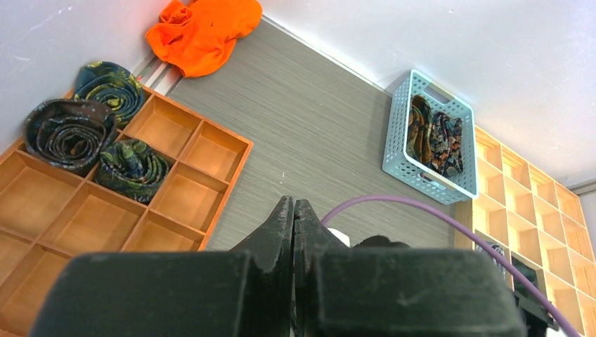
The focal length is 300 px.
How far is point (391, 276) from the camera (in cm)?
3.3
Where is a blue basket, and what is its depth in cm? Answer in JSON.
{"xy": [452, 189], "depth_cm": 65.3}
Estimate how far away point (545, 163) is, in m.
0.89
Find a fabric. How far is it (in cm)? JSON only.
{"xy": [69, 130], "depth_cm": 40.0}
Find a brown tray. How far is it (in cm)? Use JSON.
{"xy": [67, 217], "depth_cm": 38.0}
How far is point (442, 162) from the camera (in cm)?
73.8
